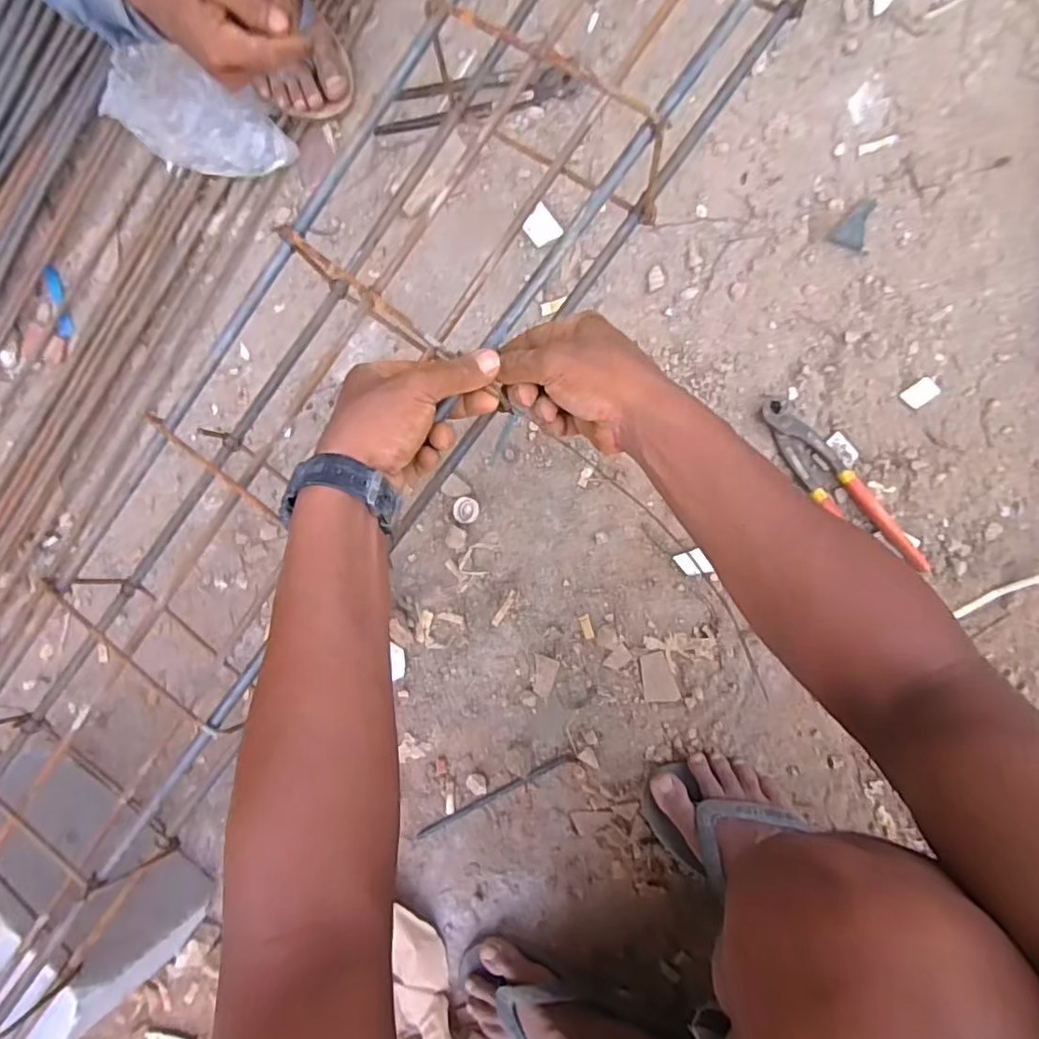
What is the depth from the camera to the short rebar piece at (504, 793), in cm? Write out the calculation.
Edge pixels: (416, 835), (573, 753)
True span parallel to the image plane ≈ 19.9 cm
Apparent span = sqrt((573 - 416)^2 + (835 - 753)^2) = 177 px
Focal length ≈ 610 px
Depth = focal length * true span / apparent span = 610 * 19.9 / 177 = 68.6 cm
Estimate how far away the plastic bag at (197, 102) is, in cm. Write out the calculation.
Edge pixels: (110, 58), (292, 164)
True span parallel to the image plane ≈ 25.2 cm
Apparent span = sqrt((292 - 110)^2 + (164 - 58)^2) = 211 px
Depth = focal length * true span / apparent span = 610 * 25.2 / 211 = 72.9 cm
